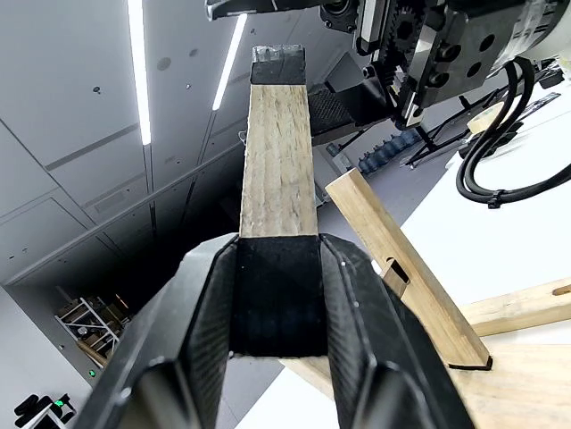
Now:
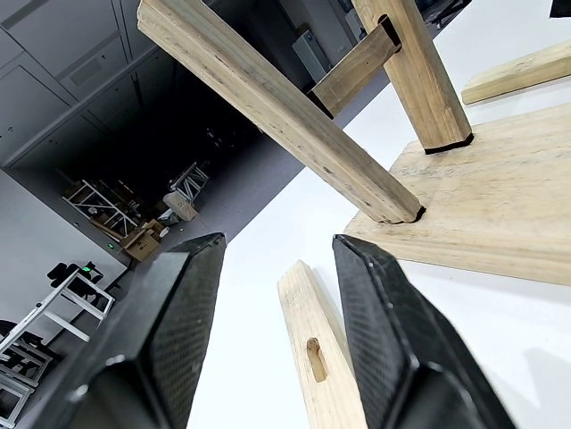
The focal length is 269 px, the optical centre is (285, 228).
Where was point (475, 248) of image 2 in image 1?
out of view
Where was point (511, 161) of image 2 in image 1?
[539, 410]
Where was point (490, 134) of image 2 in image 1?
[509, 362]
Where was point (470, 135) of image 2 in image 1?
[489, 358]
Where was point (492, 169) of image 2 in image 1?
[522, 416]
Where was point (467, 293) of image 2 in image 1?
out of view
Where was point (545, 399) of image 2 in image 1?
out of view
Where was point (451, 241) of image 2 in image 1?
out of view
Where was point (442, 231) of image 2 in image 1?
out of view
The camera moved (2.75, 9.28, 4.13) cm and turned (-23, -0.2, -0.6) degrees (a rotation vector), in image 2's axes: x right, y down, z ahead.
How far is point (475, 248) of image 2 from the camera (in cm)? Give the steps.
Match in image 1: out of view, so can't triangulate
Depth by eye ≈ 15.6 cm
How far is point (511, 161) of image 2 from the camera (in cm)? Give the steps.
Match in image 1: (539, 410)
Lens distortion: small
Without the rotation = (539, 410) rotated by (23, 0.2, 0.6) degrees = (499, 283)
Disparity in y = 283 - 161 = 122 px
Pixels from centre = 283 - 228 = 55 px
Depth = (focal length * move down - pixels from centre * move ahead) / disparity = (269 * 9.28 - 55 * 4.13) / 122 = (2496.32 - 227.15) / 122 = 2269.17 / 122 = 18.6 cm
